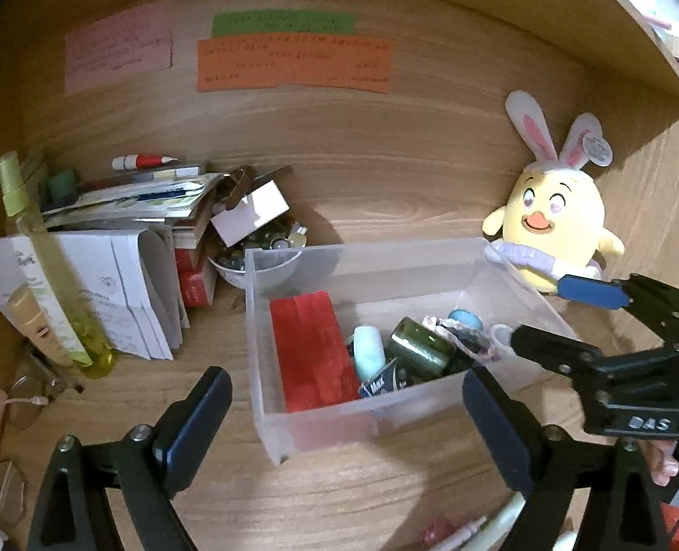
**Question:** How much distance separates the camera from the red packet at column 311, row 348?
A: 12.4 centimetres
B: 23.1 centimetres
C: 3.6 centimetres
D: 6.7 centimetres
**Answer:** B

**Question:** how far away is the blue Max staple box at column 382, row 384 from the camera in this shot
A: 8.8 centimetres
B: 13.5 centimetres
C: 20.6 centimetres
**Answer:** C

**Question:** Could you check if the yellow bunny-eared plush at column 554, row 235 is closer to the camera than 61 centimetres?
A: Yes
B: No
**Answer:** A

